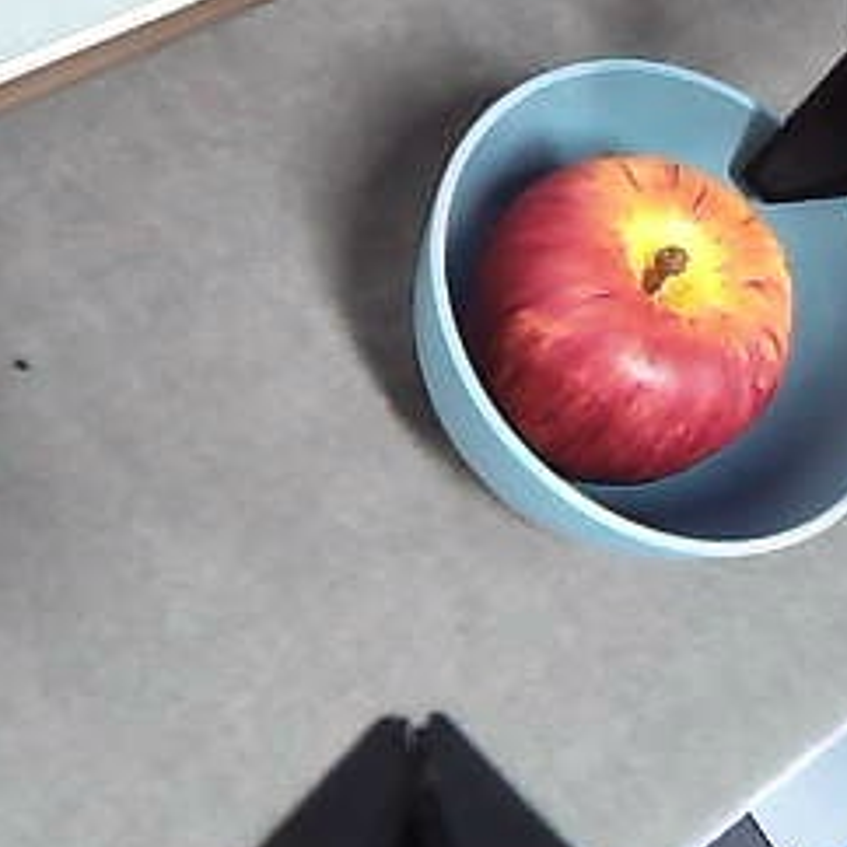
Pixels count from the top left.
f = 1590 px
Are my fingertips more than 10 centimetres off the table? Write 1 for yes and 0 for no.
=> 1
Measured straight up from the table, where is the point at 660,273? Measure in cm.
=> 6.4
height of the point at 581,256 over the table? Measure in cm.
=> 6.0
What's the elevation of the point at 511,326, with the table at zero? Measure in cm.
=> 4.8
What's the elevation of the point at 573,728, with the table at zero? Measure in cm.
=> 0.0
